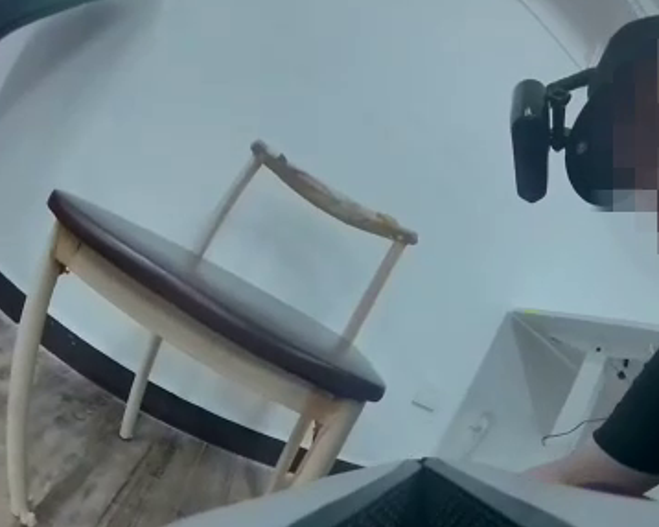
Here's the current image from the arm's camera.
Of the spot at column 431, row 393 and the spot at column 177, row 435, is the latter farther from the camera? No
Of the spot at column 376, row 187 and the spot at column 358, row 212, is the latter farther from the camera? No
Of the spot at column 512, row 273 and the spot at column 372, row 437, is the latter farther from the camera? No
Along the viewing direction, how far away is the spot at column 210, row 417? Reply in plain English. In camera coordinates, the spot at column 210, row 417 has a depth of 25.5 inches.
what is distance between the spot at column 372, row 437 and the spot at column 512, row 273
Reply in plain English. The distance separating the spot at column 372, row 437 and the spot at column 512, row 273 is roughly 28.3 inches.
